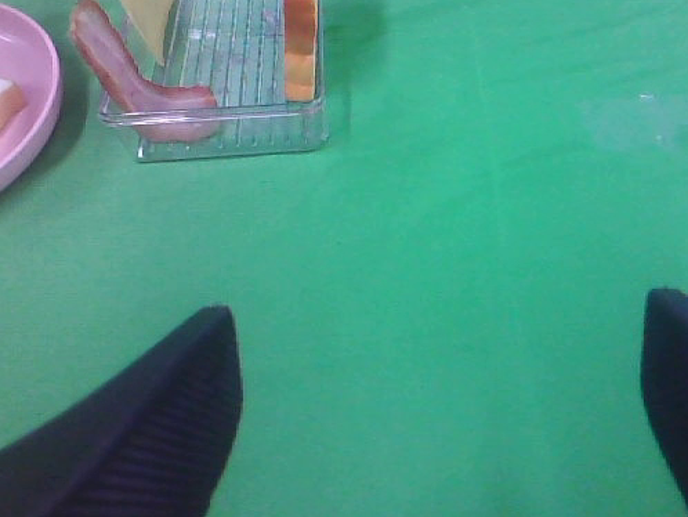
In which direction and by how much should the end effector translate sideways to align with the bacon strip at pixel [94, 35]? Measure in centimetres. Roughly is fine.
Left: 19 centimetres

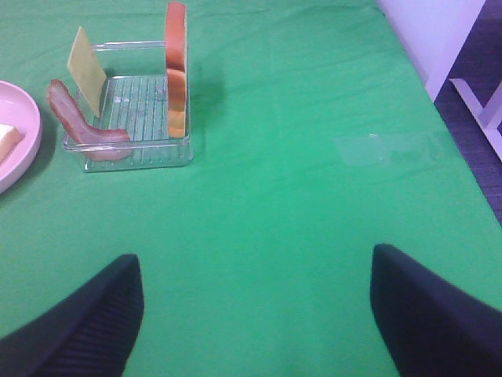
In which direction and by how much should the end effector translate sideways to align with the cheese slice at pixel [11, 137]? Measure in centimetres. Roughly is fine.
Left: 27 centimetres

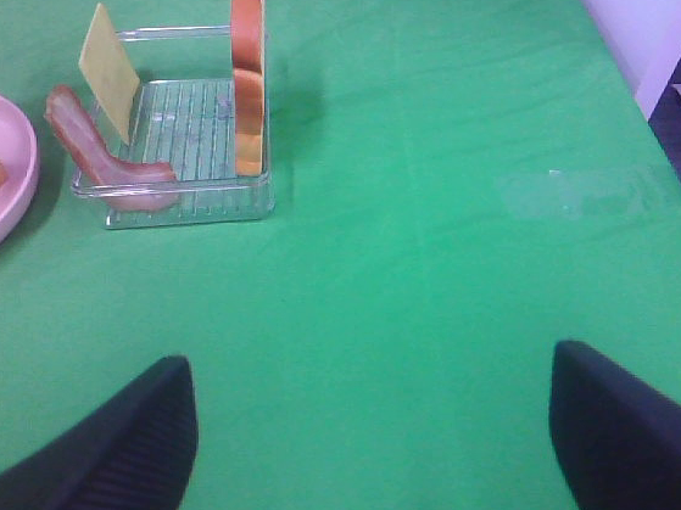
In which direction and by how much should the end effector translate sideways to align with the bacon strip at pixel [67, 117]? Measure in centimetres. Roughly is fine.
Left: 19 centimetres

